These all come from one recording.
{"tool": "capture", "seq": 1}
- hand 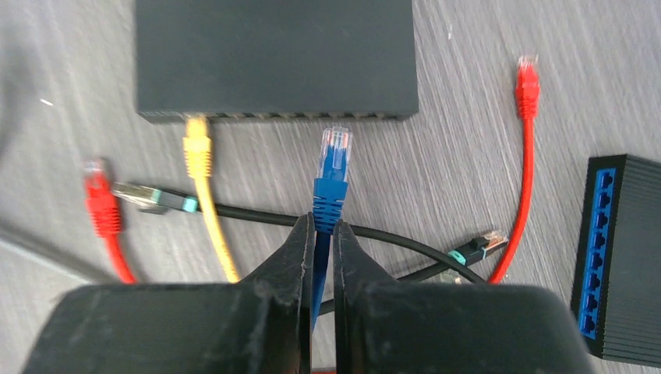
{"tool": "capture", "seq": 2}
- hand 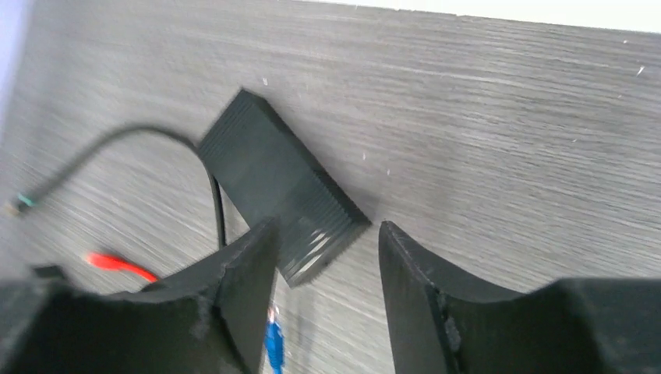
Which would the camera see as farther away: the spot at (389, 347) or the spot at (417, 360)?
spot at (389, 347)
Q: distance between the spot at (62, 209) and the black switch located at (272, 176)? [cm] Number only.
31.1
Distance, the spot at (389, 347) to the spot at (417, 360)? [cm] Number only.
15.8
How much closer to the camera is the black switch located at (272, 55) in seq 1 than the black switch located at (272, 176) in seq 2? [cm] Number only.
5.1
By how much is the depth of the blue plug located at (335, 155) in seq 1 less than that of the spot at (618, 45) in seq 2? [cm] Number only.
4.6
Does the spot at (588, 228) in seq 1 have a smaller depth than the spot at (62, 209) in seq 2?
yes
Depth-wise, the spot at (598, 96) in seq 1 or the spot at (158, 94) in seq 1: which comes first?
spot at (158, 94) in seq 1
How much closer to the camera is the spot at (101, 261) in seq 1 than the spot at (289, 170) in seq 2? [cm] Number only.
4.4
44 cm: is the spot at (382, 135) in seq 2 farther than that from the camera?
no
